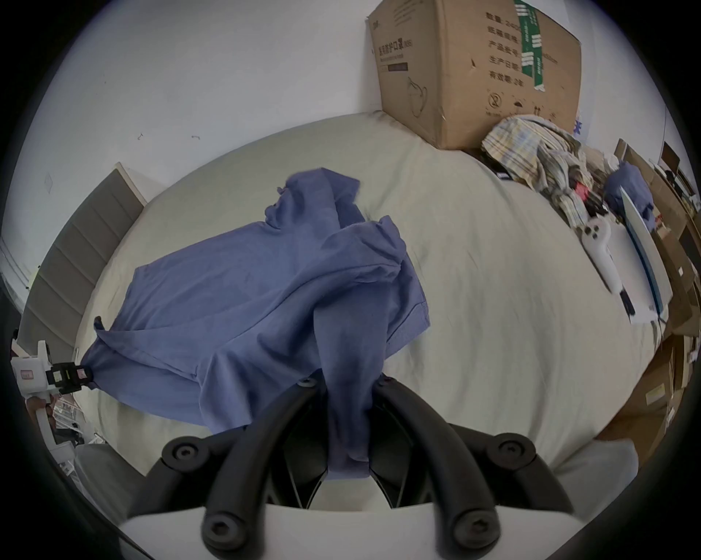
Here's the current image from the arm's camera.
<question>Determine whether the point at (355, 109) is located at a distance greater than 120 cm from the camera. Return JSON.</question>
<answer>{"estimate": false}</answer>
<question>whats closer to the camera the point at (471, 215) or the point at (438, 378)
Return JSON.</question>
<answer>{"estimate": "point at (438, 378)"}</answer>
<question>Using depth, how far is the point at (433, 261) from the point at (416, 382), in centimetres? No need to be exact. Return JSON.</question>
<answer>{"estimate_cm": 13}</answer>
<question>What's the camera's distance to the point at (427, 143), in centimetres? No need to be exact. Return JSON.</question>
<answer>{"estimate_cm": 42}</answer>
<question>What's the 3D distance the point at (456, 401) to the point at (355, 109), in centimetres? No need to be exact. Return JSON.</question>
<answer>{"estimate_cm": 109}</answer>
